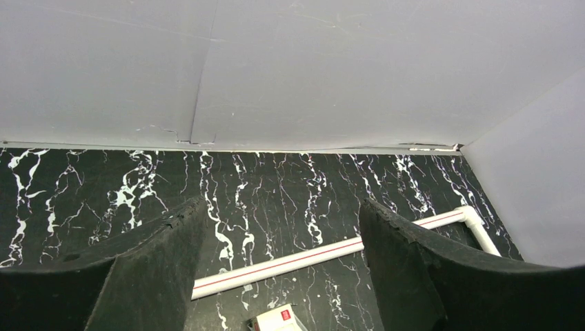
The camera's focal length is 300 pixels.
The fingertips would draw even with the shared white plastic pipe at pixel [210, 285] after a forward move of 6.1 cm.
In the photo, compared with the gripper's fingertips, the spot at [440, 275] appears lower.
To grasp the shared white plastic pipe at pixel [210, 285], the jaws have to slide left.
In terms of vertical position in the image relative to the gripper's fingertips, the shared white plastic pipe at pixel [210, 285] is further down.
